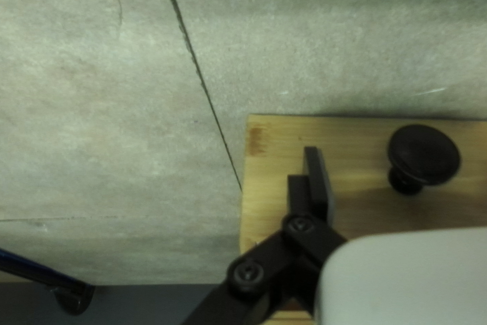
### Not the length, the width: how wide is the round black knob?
about 0.029 meters

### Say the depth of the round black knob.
about 0.152 meters

